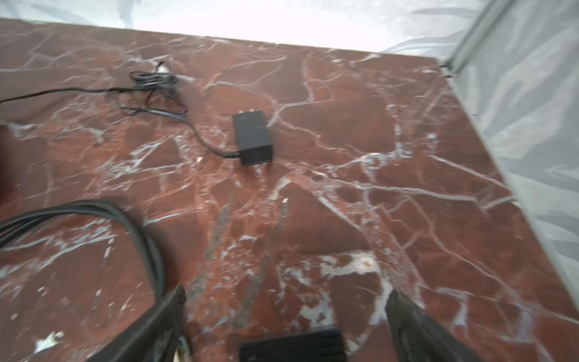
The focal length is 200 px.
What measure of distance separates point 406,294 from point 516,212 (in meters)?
0.157

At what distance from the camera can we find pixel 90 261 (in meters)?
0.166

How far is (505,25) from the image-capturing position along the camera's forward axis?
0.313 meters

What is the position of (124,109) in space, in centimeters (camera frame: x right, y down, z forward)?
(-19.5, -8.5, 25.2)

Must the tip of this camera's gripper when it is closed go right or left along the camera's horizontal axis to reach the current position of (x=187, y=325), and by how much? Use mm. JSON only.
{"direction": "left", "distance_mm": 68}

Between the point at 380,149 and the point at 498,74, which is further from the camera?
the point at 498,74

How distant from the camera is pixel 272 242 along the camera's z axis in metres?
0.182

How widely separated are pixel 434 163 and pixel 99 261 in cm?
34.3

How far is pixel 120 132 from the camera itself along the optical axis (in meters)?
0.233

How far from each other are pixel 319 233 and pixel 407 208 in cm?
9.6

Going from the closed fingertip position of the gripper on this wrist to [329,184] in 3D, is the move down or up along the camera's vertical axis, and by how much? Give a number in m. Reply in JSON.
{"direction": "up", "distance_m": 0.049}

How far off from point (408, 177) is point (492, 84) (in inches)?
10.45

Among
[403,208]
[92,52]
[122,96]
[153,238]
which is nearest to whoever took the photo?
[153,238]

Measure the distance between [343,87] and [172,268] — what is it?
0.966 feet

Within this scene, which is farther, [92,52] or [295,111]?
[92,52]

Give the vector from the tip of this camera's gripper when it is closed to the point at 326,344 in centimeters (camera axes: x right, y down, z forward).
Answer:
(3.3, 5.9, 5.3)

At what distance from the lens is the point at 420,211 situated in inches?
8.05

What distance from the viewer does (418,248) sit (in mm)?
186

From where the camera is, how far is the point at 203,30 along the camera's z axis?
37.4 centimetres

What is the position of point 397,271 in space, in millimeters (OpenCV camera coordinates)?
(99, 72, 175)

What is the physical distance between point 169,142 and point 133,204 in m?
0.074

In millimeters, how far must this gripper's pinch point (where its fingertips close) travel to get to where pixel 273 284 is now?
76

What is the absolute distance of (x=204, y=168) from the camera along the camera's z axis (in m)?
0.216

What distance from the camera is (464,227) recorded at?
19.9 cm

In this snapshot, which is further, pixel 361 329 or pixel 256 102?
pixel 256 102

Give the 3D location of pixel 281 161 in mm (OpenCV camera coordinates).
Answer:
(-1, -21, 226)

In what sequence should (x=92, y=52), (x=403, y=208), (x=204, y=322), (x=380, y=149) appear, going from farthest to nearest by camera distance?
1. (x=92, y=52)
2. (x=380, y=149)
3. (x=403, y=208)
4. (x=204, y=322)
